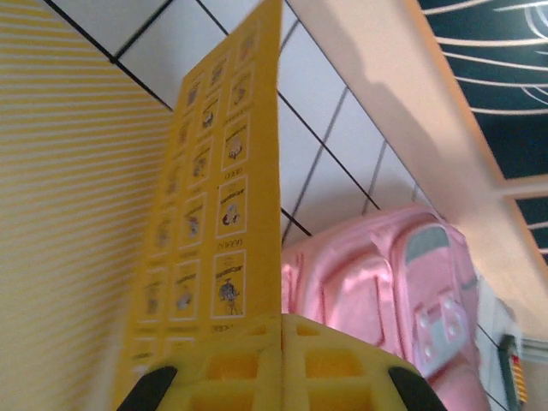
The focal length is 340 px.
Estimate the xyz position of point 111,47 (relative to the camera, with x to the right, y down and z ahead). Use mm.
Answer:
(-112, -111, 233)

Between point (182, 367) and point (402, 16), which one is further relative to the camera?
point (402, 16)

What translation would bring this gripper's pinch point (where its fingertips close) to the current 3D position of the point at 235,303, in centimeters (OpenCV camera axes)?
(-1.5, 0.0, 2.6)

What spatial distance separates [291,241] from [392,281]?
0.377ft

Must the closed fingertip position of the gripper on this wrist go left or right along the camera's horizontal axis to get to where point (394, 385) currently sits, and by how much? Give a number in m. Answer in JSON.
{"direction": "right", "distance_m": 0.020}

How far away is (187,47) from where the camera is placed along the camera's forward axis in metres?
0.274

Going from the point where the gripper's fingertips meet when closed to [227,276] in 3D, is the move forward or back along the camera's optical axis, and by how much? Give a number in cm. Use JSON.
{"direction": "forward", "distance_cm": 3.4}

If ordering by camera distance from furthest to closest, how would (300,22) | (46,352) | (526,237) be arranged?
(526,237)
(300,22)
(46,352)

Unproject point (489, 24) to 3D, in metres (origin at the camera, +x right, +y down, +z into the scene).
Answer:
(0.199, -0.168, 0.308)

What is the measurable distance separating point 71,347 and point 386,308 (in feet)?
0.905

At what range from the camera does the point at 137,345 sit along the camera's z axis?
6.73 inches

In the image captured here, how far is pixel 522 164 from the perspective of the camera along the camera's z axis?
0.420m

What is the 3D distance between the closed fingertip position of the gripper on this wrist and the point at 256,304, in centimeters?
1.8

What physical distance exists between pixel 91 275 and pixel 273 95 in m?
0.162

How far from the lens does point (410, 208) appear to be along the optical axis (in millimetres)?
400

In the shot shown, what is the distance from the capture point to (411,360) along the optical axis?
1.173 ft

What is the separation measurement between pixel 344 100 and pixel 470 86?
0.444 feet

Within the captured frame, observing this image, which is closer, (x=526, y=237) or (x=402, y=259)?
(x=402, y=259)

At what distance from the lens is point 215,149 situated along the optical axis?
16.7 centimetres

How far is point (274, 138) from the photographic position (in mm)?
130

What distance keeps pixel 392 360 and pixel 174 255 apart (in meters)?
0.124

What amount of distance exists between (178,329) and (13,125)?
15.5 centimetres

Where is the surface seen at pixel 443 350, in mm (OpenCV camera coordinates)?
(204, 170, 399)

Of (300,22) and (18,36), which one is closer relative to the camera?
(18,36)

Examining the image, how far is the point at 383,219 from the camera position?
35.8 centimetres

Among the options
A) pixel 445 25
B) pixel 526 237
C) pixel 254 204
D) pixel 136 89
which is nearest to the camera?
pixel 254 204

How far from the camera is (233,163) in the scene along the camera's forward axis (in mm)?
149
